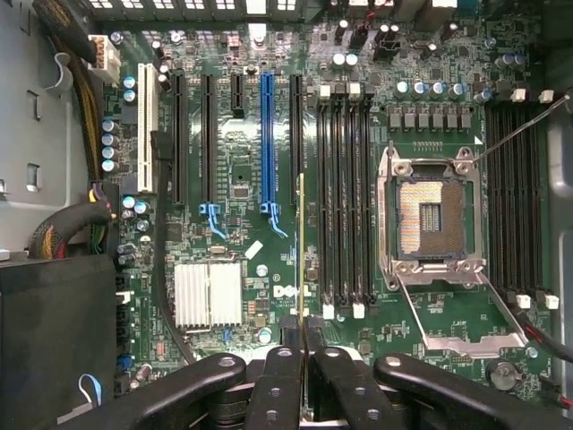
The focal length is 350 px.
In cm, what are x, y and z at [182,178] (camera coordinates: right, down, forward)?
(-7.0, -2.8, 24.0)

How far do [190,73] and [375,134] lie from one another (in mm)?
139

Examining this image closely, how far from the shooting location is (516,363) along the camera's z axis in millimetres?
256

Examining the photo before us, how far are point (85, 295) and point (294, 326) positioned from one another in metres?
0.12

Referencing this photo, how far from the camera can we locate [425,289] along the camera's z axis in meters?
0.25

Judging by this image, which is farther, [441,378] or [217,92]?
[217,92]

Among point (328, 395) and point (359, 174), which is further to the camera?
point (359, 174)

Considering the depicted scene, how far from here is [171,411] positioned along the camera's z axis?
8.1 centimetres

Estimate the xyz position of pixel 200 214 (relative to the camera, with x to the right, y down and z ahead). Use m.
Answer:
(-0.058, -0.003, 0.241)

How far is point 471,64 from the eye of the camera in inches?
10.20

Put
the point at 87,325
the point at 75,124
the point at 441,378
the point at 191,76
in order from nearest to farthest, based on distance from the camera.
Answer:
the point at 441,378, the point at 87,325, the point at 75,124, the point at 191,76

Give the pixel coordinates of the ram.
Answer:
(301, 242)

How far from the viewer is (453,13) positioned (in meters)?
0.26

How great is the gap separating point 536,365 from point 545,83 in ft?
0.69

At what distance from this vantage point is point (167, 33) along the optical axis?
24.9 cm

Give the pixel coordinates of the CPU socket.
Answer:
[430,216]

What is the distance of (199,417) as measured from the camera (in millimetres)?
92

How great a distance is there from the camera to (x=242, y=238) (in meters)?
0.25

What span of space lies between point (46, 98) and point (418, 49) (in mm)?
247
